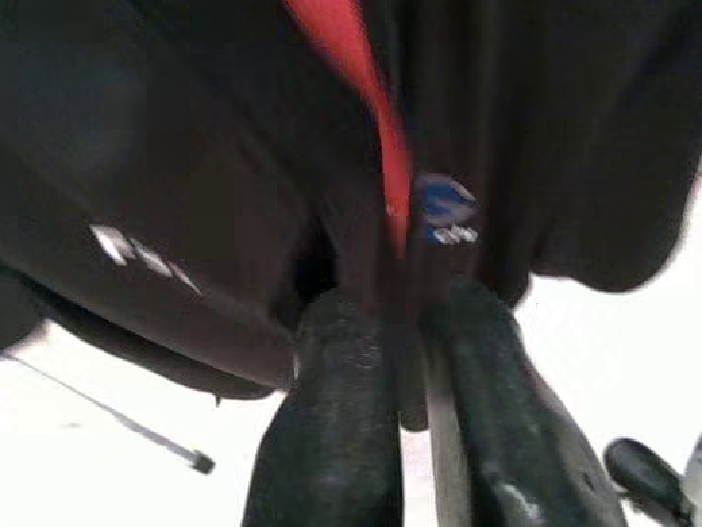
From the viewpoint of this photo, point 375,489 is 5.6 centimeters away.
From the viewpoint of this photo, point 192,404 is 89.4 centimeters away.
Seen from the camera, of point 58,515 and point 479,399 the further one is point 58,515.
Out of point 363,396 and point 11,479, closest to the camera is point 363,396.
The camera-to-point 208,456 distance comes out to 85.3 centimeters.
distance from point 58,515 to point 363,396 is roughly 99.0 centimeters
